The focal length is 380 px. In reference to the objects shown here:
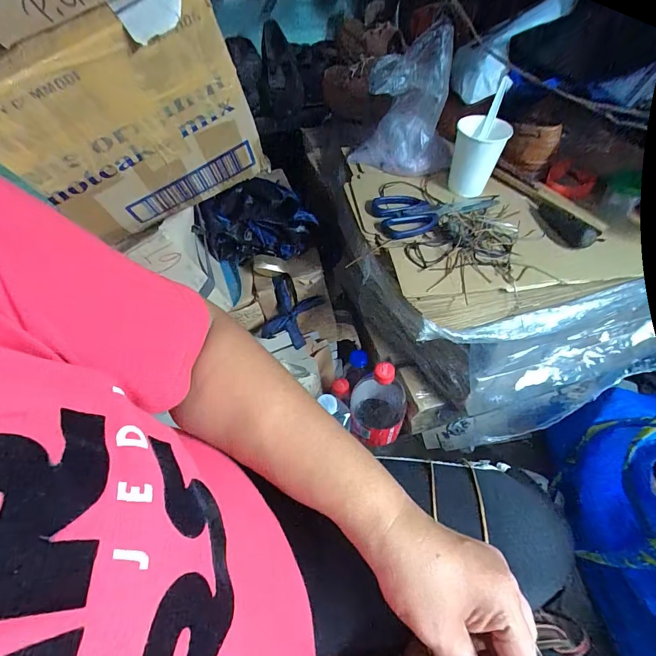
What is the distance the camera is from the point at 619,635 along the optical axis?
0.50 m

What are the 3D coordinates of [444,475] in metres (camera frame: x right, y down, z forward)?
(0.108, 0.137, 0.354)

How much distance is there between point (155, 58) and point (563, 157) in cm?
52.7

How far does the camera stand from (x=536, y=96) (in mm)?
514

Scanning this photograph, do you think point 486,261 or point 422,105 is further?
point 422,105

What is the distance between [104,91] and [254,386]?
28.8 cm

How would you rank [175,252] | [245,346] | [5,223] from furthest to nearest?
[175,252] > [245,346] > [5,223]

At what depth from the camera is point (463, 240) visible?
46.9 cm

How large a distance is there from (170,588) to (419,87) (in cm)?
60.6

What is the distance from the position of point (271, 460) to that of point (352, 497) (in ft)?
0.21

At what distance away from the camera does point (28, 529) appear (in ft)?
0.40

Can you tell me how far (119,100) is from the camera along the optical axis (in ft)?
1.11

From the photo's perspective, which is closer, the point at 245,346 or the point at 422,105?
the point at 245,346

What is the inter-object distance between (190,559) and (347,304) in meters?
0.58

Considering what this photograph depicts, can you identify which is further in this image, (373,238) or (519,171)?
(519,171)

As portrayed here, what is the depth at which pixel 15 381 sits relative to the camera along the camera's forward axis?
0.454ft

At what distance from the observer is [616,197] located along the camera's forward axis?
0.52m

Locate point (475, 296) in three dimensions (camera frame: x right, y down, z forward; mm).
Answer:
(171, -36, 439)

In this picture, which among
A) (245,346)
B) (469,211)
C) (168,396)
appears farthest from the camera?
(469,211)

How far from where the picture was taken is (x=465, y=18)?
0.60 meters

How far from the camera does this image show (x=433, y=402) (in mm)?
623

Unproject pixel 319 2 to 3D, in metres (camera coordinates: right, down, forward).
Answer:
(-0.017, -0.658, 0.769)

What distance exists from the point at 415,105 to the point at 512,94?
133 mm
